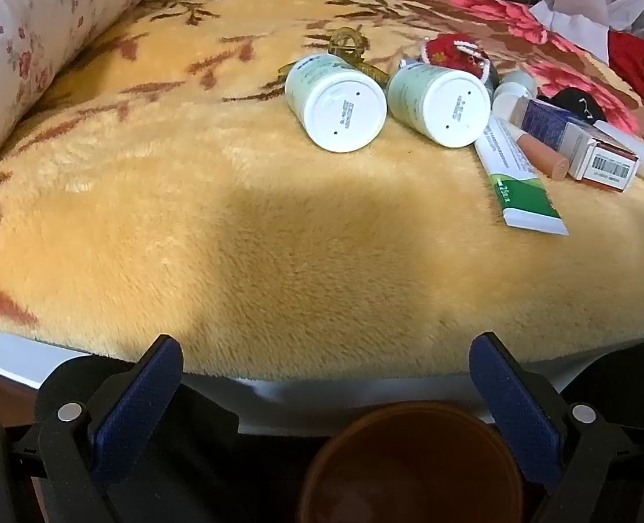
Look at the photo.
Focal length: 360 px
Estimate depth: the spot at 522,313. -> 15 centimeters
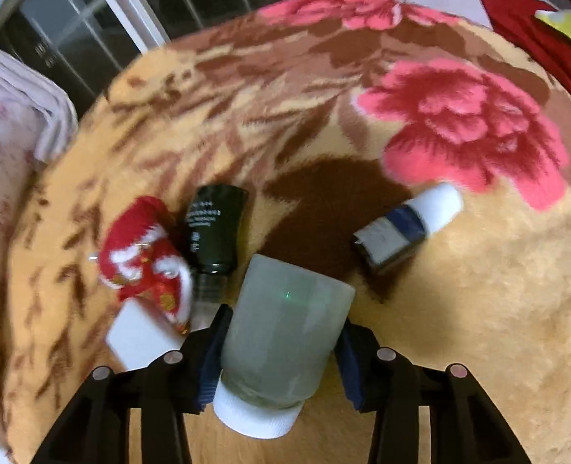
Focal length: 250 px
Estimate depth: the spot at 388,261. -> 11 centimeters
